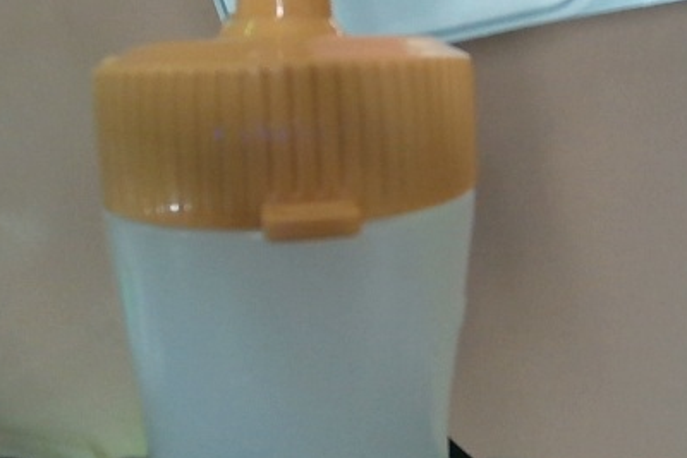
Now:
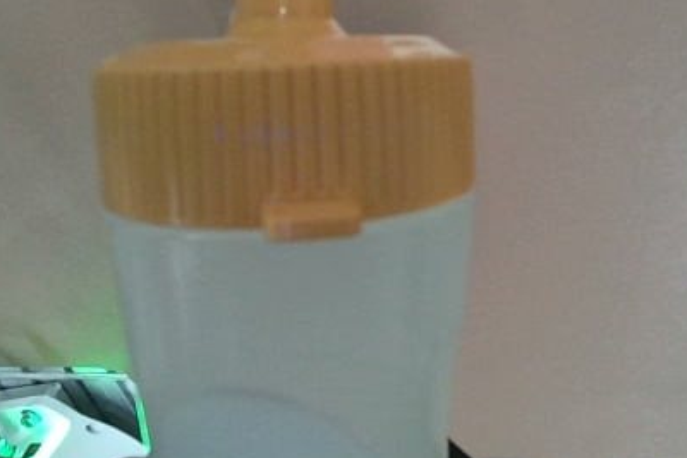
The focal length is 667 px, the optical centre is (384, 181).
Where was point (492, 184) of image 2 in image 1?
[577, 290]
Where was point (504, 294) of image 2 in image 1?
[598, 419]
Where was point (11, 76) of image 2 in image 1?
[82, 179]
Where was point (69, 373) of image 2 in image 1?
out of view
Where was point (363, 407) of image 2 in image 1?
moved
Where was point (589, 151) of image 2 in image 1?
out of view
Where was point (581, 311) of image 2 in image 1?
out of view
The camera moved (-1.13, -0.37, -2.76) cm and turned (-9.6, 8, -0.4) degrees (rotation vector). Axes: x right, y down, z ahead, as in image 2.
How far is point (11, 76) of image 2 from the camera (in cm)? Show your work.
In image 1: (82, 179)
Lens distortion: small
With the camera's turn undone = (82, 179) rotated by (9.6, -8, 0.4) degrees = (-44, 59)
Shift in x = -44 - 11 = -55 px
Pixels from centre = -44 - 384 = -428 px
Depth = (focal length * move right - pixels from centre * move ahead) / shift = (667 * (-1.13) - (-428) * (-2.76)) / (-55) = (-753.71 - 1181.28) / (-55) = -1934.99 / (-55) = 35.2 cm
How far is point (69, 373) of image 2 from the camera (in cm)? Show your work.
In image 1: out of view, so can't triangulate
Depth ~ 52.3 cm
